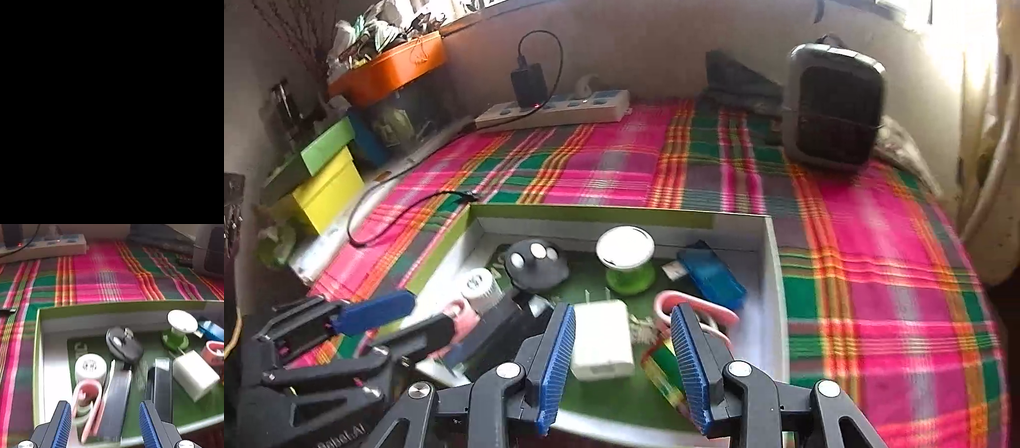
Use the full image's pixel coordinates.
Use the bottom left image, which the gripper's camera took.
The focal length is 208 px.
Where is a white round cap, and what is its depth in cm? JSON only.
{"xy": [91, 367], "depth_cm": 17.7}
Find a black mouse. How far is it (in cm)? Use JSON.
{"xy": [124, 344], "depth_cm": 19.5}
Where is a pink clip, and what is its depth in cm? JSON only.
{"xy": [89, 410], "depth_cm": 15.6}
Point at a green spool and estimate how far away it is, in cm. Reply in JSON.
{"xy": [177, 333], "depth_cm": 21.2}
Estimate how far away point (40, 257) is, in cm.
37.6
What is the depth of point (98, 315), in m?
0.22
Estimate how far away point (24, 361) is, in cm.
20.2
